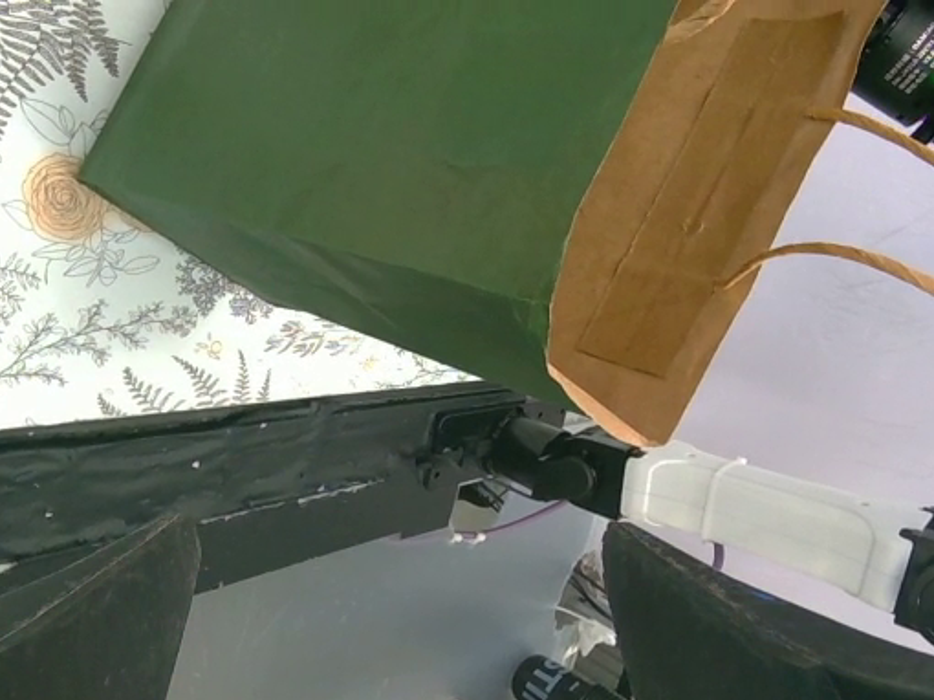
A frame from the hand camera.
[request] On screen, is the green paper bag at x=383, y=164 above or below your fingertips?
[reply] Above
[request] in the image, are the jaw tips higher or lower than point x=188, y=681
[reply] Higher
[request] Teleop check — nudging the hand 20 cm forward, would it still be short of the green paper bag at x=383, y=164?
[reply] No
